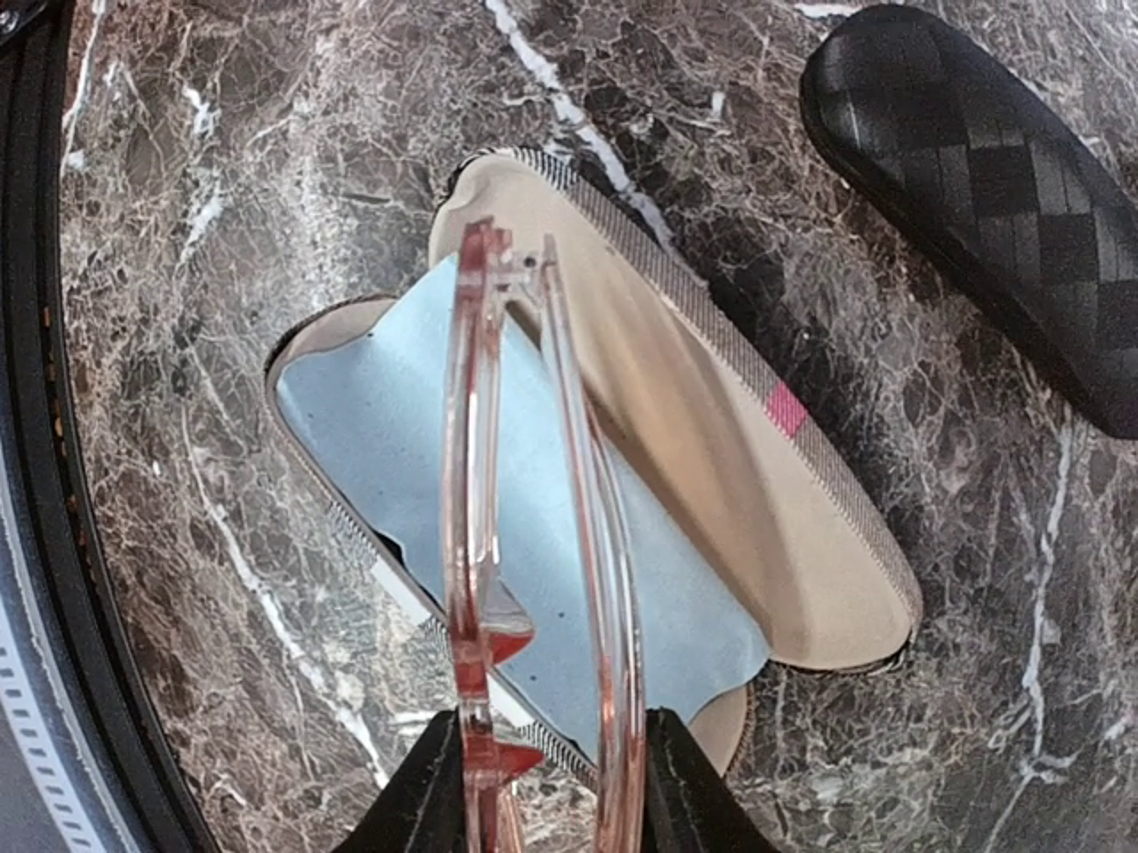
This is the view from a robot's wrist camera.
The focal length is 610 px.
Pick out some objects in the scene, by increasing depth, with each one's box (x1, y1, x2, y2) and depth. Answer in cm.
- black textured glasses case: [800, 5, 1138, 439]; 12.6 cm
- open beige glasses case: [267, 149, 921, 782]; 13.5 cm
- light blue cleaning cloth: [276, 258, 768, 762]; 14.0 cm

